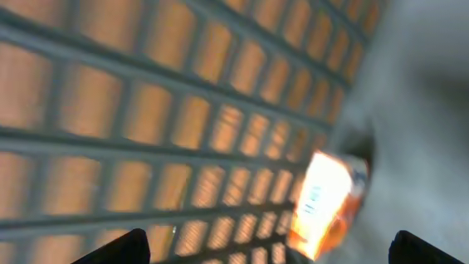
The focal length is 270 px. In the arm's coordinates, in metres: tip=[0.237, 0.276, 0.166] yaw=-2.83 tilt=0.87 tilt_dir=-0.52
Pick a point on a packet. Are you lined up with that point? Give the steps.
Packet: pixel (327, 207)
Where the gripper would land, going straight down: (380, 215)
Offset right in the picture ≈ -0.022 m
Offset up in the picture ≈ 0.008 m
Picture right, in the arm's axes = (cos(yaw), sin(yaw)) = (cos(-2.83), sin(-2.83)) = (-0.952, -0.307)
Picture up, in the arm's axes = (-sin(yaw), cos(yaw)) = (0.307, -0.952)
Move = offset right × picture right + offset up × picture up = -0.022 × (-0.952, -0.307) + 0.008 × (0.307, -0.952) = (0.023, -0.001) m
Target = tip + move = (0.237, 0.276) + (0.023, -0.001) = (0.260, 0.275) m
Distance to move = √(0.023² + (-0.001)²) = 0.023 m
Lined up (within 0.02 m)? 0.023 ≥ 0.02, so no
